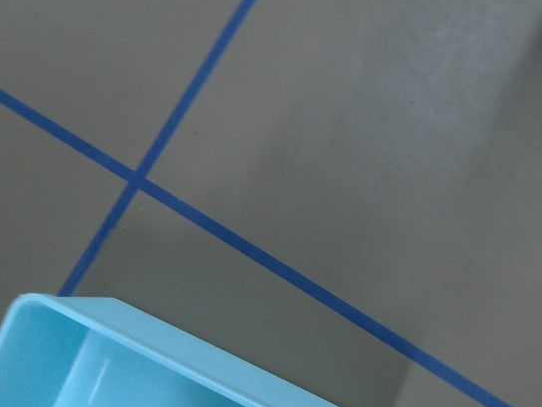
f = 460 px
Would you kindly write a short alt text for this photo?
A light blue plastic container in the corner of a grey surface marked with crossing dark blue lines.
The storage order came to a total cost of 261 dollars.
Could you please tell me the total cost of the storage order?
261 dollars
Please estimate how far the bin located at (153, 382) lies from pixel (225, 174). Use centimetres. Reply in plain English.
That's roughly 16.8 cm.
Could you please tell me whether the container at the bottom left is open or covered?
It is open at the top, with no lid on the part in view.
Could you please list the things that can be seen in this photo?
A light blue plastic container, a grey surface and two crossing dark blue lines can be seen.
Camera distance of the bin located at (153, 382)? Use centimetres. Reply in plain English.
About 34.5 cm from the camera.
